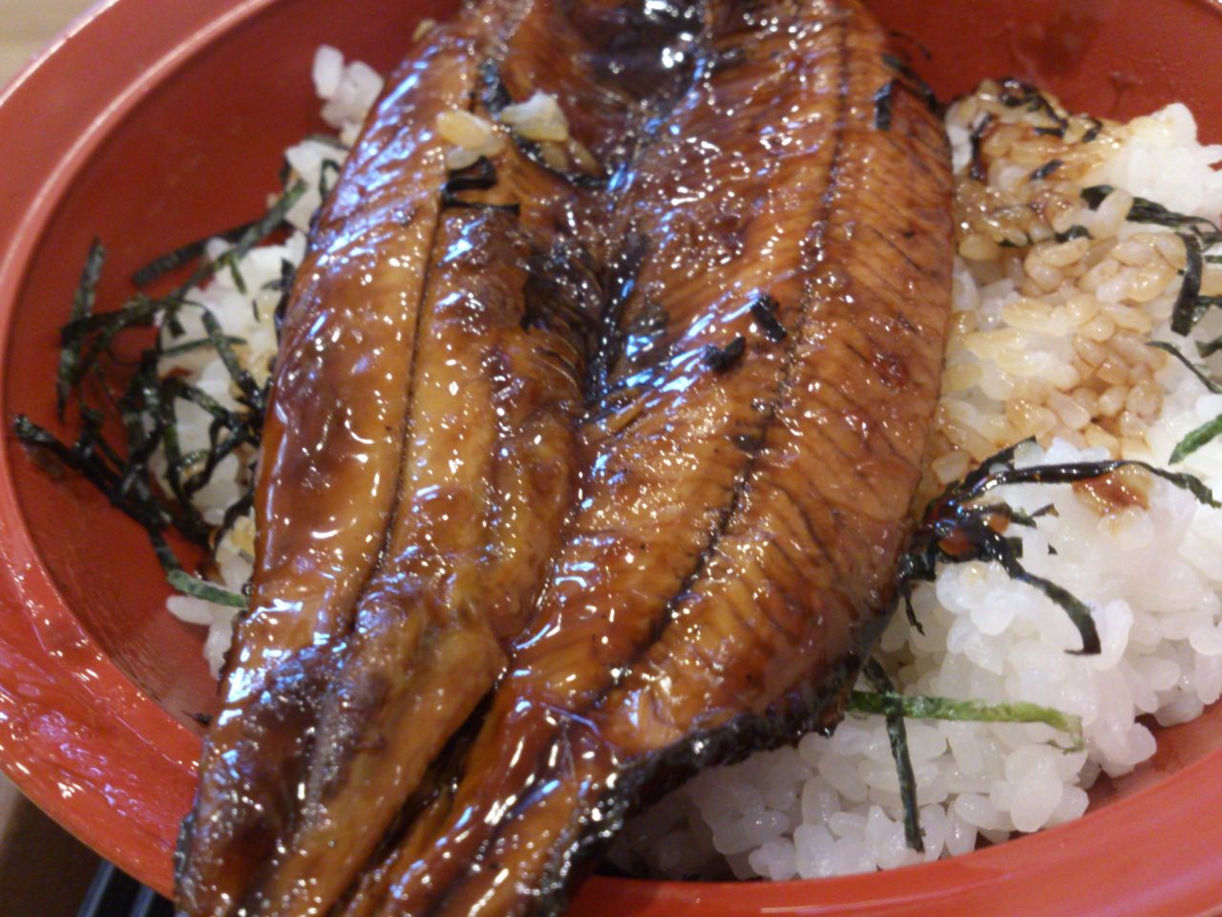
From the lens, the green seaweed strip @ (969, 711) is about 17.0 centimeters away.
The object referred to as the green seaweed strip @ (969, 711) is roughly 3.0 centimeters long.
